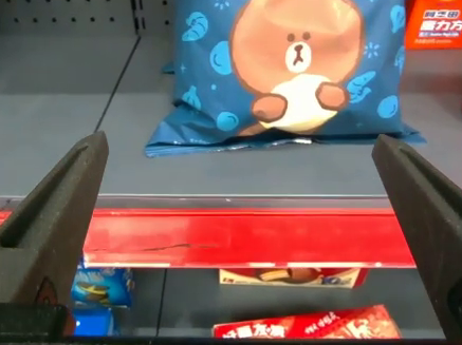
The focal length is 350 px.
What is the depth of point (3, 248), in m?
0.07
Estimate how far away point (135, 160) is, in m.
0.26
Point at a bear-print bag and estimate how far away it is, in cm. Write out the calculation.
Pixel: (289, 61)
Opposite edges: (174, 60), (404, 60)
Apparent size = 404 - 174 = 230 px
Physical size ≈ 16.4 cm
Distance = focal length × physical size / apparent size = 350 × 16.4 / 230 = 25.0 cm
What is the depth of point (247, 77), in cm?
22.9
